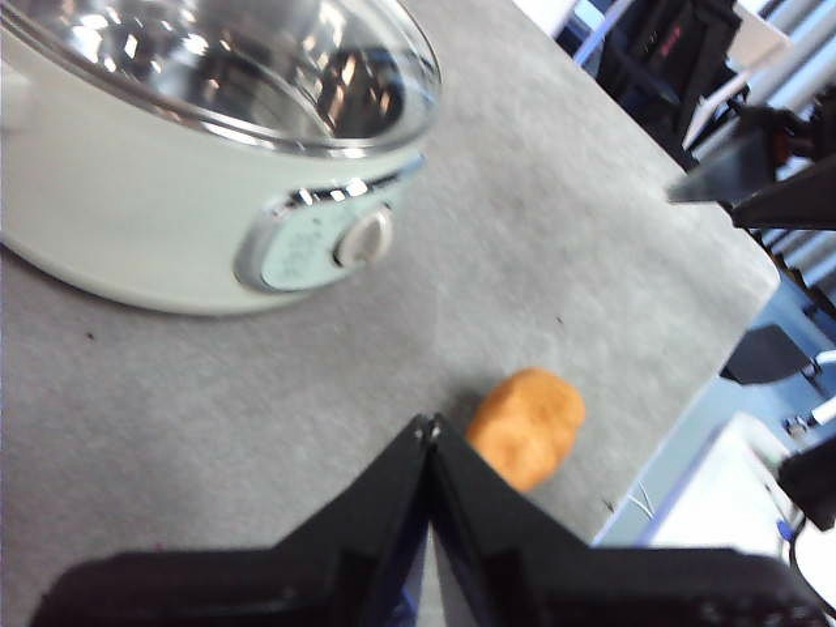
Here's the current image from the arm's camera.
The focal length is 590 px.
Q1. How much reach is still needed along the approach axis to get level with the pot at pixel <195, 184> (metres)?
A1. 0.133 metres

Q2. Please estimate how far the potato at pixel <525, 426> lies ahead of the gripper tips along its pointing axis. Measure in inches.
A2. 7.4 inches

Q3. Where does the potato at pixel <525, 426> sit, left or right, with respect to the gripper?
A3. Right

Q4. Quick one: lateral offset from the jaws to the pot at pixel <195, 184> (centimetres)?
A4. 9.6 centimetres left

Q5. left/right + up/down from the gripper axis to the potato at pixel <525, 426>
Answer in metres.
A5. 0.057 metres right and 0.112 metres down

